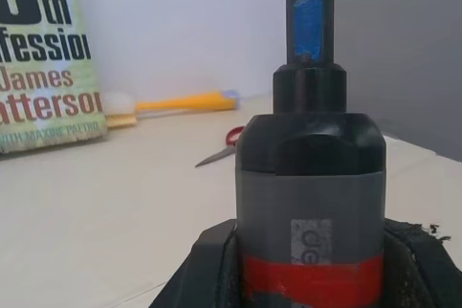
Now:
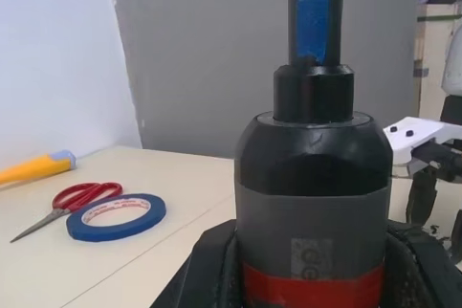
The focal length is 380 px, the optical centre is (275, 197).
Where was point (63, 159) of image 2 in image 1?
[231, 98]
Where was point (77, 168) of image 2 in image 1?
[239, 109]
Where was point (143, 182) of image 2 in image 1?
hidden
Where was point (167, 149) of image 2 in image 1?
hidden
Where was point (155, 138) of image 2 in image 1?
hidden
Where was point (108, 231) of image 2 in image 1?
hidden
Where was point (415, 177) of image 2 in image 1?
out of view
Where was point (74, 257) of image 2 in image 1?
hidden
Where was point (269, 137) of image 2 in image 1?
on the gripper
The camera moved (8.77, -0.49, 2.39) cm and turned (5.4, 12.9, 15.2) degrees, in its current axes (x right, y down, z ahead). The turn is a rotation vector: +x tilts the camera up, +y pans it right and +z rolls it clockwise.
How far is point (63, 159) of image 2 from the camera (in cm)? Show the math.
In image 1: (231, 98)
Lens distortion: small
With the camera's turn undone = (231, 98) rotated by (-5.4, -12.9, -15.2) degrees = (122, 158)
Disparity in x = 122 - 63 = 59 px
Pixels from centre = 122 - 275 = -153 px
Depth = (focal length * move right - pixels from centre * move ahead) / disparity = (380 * 8.77 - (-153) * 2.39) / 59 = (3332.6 - (-365.67)) / 59 = 3698.27 / 59 = 62.7 cm
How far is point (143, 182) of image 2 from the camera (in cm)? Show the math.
In image 1: hidden, so can't triangulate
Estimated depth: about 54.7 cm
